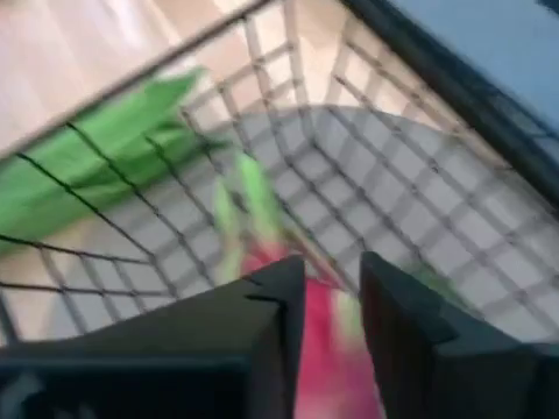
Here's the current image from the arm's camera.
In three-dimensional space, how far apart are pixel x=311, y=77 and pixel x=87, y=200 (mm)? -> About 211 millimeters.
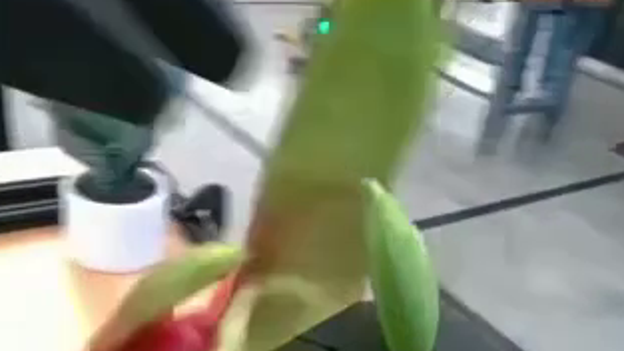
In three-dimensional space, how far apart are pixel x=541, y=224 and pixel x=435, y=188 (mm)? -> About 511 millimeters.
